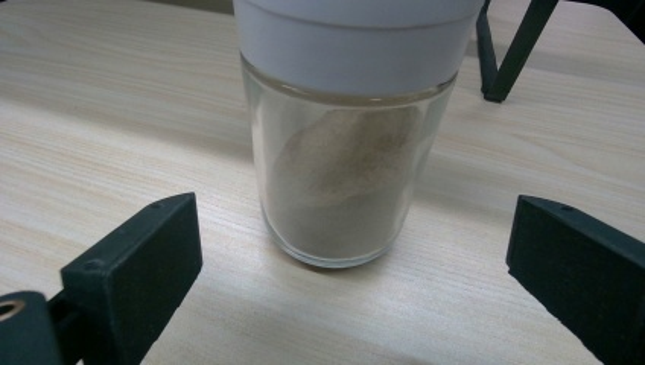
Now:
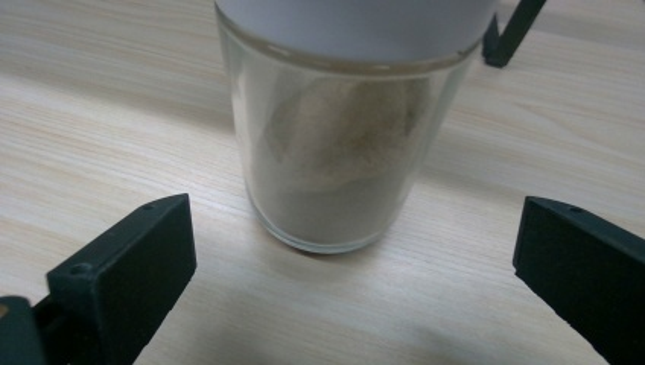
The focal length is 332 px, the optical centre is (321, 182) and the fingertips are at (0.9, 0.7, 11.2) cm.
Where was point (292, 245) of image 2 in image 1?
[303, 260]
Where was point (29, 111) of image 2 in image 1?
[74, 144]
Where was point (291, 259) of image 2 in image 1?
[301, 274]
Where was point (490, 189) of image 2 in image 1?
[489, 213]
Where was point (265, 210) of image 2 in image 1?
[278, 227]
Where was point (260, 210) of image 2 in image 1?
[274, 228]
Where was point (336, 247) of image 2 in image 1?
[342, 261]
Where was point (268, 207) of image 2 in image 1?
[280, 224]
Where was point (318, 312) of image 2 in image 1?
[326, 323]
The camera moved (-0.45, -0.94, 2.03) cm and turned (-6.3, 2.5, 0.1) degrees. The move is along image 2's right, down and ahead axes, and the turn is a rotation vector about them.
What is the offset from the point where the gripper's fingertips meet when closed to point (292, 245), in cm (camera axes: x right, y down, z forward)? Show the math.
Match in image 1: (303, 260)
Lens distortion: small
With the camera's turn undone = (303, 260) rotated by (6.3, -2.5, -0.1) degrees = (289, 223)
Shift in y = 223 − 245 = -22 px
Pixels from centre = 223 − 182 = 41 px
Depth = (focal length × move down − pixels from centre × move ahead) ÷ shift = (332 × (-0.94) − 41 × 2.03) ÷ (-22) = (-312.08 − 83.23) ÷ (-22) = -395.31 ÷ (-22) = 18.0 cm
Right of the camera = (x − centre x) × depth ÷ focal length = (292 − 321) × 18.0 ÷ 332 = -1.6 cm
Down from the camera = (y − centre y) × depth ÷ focal length = (245 − 182) × 18.0 ÷ 332 = 3.4 cm
Offset = (right, down, depth) − fingertips = (-1.6, 3.4, 18.0) − (0.9, 0.7, 11.2) = (-2.5, 2.7, 6.8) cm
If I closed now, would that point be between the fingertips? no
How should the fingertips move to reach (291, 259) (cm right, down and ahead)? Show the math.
Match in image 1: (301, 274)
Lens distortion: small
With the camera's turn undone = (301, 274) rotated by (6.3, -2.5, -0.1) degrees = (287, 236)
Shift in y = 236 − 259 = -23 px
Pixels from centre = 236 − 182 = 54 px
Depth = (focal length × move down − pixels from centre × move ahead) ÷ shift = (332 × (-0.94) − 54 × 2.03) ÷ (-23) = (-312.08 − 109.62) ÷ (-23) = -421.7 ÷ (-23) = 18.3 cm
Right of the camera = (x − centre x) × depth ÷ focal length = (291 − 321) × 18.3 ÷ 332 = -1.7 cm
Down from the camera = (y − centre y) × depth ÷ focal length = (259 − 182) × 18.3 ÷ 332 = 4.2 cm
Offset = (right, down, depth) − fingertips = (-1.7, 4.2, 18.3) − (0.9, 0.7, 11.2) = (-2.6, 3.5, 7.1) cm
If I closed now, would that point be between the fingertips? no
